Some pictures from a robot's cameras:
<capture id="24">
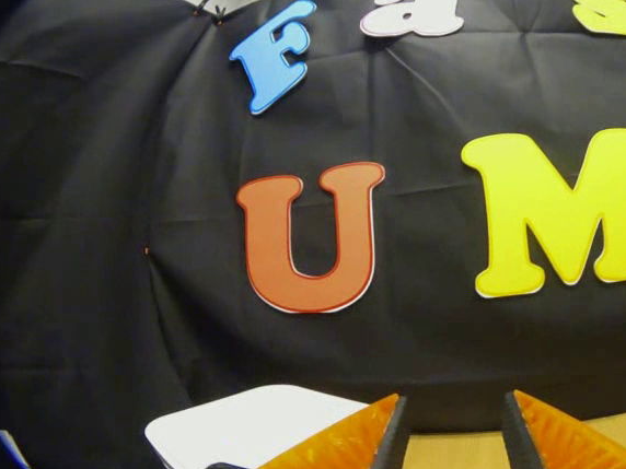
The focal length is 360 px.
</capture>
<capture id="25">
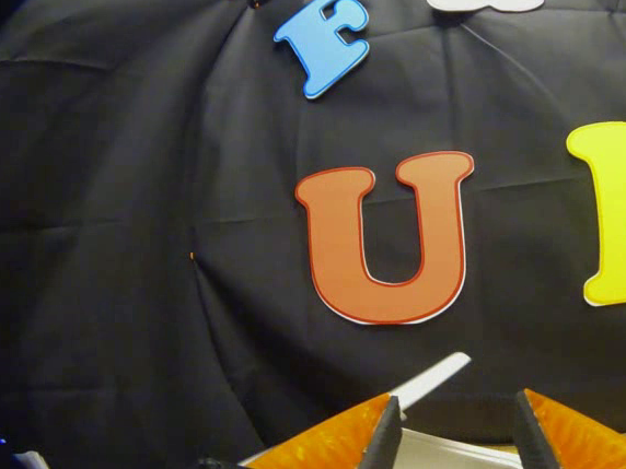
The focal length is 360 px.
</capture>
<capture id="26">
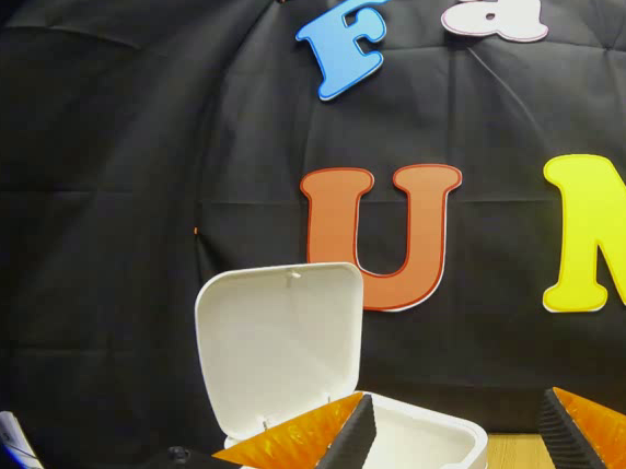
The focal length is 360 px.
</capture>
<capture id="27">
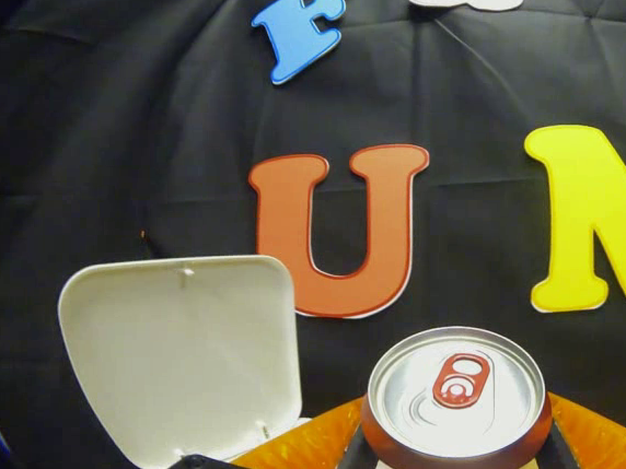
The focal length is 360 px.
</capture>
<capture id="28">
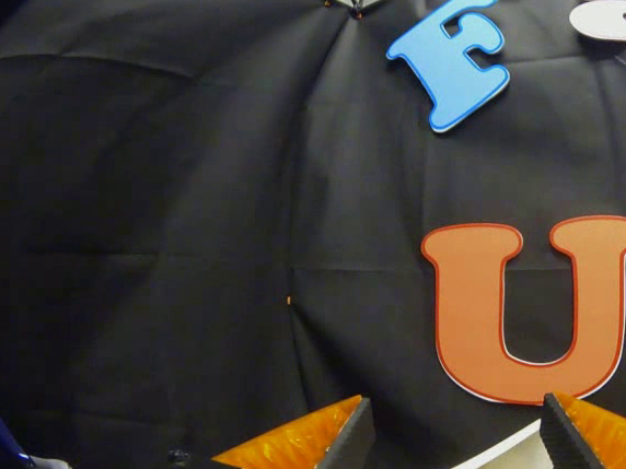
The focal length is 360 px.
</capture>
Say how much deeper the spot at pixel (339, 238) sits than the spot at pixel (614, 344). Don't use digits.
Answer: Twenty-eight centimetres
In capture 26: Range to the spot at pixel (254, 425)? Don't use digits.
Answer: Twenty-seven centimetres
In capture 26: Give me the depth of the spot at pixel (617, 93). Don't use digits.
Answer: Forty centimetres
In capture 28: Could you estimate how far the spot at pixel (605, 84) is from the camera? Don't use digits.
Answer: Thirty-two centimetres
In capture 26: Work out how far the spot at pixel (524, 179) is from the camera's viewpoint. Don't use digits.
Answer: Forty-eight centimetres
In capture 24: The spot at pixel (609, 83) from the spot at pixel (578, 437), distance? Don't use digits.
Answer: Sixty-nine centimetres
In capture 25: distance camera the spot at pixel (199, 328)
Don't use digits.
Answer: Sixty-five centimetres
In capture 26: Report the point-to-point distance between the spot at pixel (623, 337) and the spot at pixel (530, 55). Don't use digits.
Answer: Sixty-two centimetres
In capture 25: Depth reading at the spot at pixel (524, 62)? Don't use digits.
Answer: Forty-two centimetres
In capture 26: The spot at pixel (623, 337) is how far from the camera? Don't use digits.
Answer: Thirty-seven centimetres
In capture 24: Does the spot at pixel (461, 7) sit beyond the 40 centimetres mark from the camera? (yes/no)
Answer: Yes
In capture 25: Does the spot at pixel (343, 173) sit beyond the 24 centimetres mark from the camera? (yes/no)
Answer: Yes
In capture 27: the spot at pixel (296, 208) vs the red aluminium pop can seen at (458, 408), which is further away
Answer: The spot at pixel (296, 208)
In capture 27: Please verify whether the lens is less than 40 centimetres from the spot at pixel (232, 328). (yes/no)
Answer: Yes
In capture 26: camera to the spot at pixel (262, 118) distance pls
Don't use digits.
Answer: Seventy-four centimetres
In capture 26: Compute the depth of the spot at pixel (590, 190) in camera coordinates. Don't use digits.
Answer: Forty-one centimetres
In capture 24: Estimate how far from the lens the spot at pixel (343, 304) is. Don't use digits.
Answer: Fifty-nine centimetres
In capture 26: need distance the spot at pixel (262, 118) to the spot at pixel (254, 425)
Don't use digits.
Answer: Sixty-six centimetres
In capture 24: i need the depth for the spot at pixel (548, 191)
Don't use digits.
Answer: Forty-five centimetres
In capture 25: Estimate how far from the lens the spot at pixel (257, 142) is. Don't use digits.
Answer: Sixty-seven centimetres
